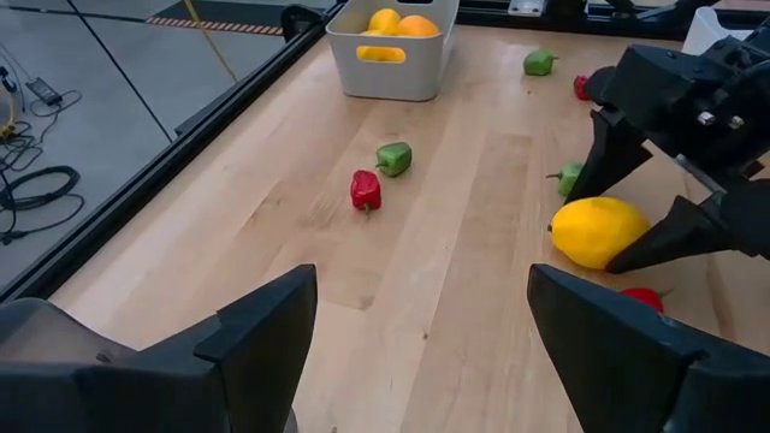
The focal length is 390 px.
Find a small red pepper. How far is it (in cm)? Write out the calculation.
Position in the image: (365, 187)
Edges: (365, 171), (365, 212)
Span in the image = 212 - 171 = 41 px
Physical span ≈ 3.8 cm
Depth = focal length * physical span / span in the image = 390 * 3.8 / 41 = 36.1 cm
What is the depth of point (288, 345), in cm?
8.5
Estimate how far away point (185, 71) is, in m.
2.577
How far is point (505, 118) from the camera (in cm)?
45.0
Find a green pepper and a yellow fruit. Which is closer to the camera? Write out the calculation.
Green pepper: at (394, 154), depth ≈ 37.9 cm
Yellow fruit: at (597, 224), depth ≈ 27.9 cm
Comparison: 27.9 < 37.9
Closer to the camera: yellow fruit
